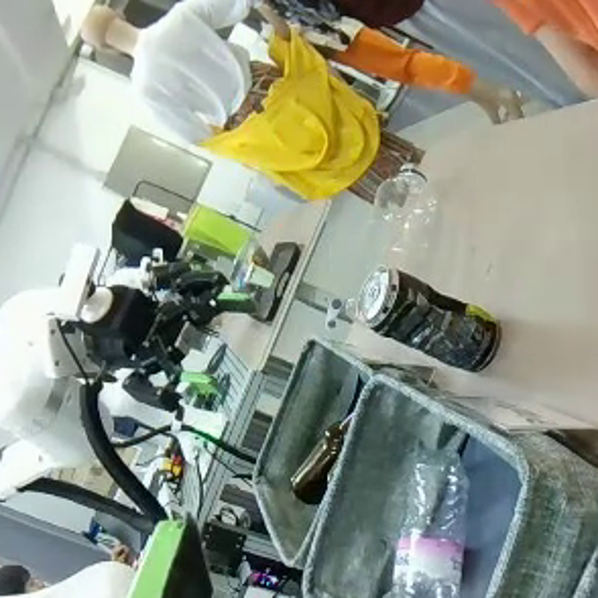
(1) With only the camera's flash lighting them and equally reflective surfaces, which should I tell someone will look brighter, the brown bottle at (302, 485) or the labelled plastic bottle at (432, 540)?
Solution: The labelled plastic bottle.
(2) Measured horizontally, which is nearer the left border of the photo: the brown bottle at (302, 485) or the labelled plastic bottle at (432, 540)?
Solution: The brown bottle.
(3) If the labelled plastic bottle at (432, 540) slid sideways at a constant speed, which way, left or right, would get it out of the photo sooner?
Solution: Right.
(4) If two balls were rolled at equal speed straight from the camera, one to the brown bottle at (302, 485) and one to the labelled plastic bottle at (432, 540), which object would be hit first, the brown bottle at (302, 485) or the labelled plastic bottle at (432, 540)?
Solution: The labelled plastic bottle.
